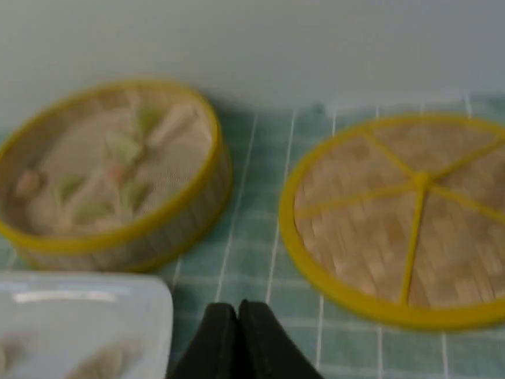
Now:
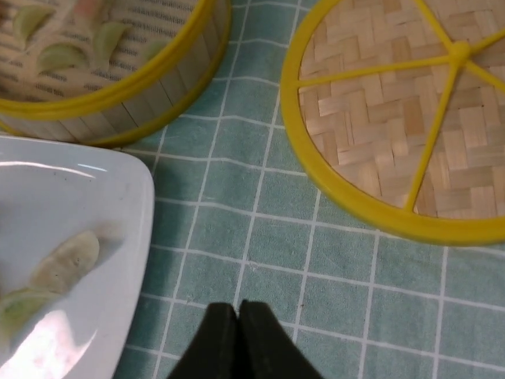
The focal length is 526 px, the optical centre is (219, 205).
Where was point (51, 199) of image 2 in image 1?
[78, 323]
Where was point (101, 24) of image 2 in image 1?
[126, 184]
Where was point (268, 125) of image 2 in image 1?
[271, 248]
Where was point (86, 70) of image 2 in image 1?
[112, 219]
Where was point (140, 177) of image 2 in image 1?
[160, 296]
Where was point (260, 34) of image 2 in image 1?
[257, 186]
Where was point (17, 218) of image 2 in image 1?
[45, 342]
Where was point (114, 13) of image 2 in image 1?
[136, 177]
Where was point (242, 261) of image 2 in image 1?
hidden
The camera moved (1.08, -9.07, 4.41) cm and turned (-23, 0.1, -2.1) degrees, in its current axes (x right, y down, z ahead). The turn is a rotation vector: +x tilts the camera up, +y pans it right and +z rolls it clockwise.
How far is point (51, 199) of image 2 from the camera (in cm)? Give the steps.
Same point in image 1: (78, 323)
Lens distortion: small
Corrected for the turn = (78, 323) rotated by (23, -0.1, 2.1) degrees = (78, 104)
Disparity in y = 104 - 199 = -95 px
Pixels from centre = 104 - 205 = -101 px
Depth = (focal length * move down - pixels from centre * move ahead) / disparity = (526 * (-9.07) - (-101) * 4.41) / (-95) = (-4770.82 - (-445.41)) / (-95) = -4325.41 / (-95) = 45.5 cm
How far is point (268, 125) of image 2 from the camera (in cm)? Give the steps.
Same point in image 1: (271, 248)
Lens distortion: small
Corrected for the turn = (271, 248) rotated by (23, -0.1, 2.1) degrees = (275, 33)
Disparity in y = 33 - 125 = -92 px
Pixels from centre = 33 - 205 = -172 px
Depth = (focal length * move down - pixels from centre * move ahead) / disparity = (526 * (-9.07) - (-172) * 4.41) / (-92) = (-4770.82 - (-758.52)) / (-92) = -4012.3 / (-92) = 43.6 cm
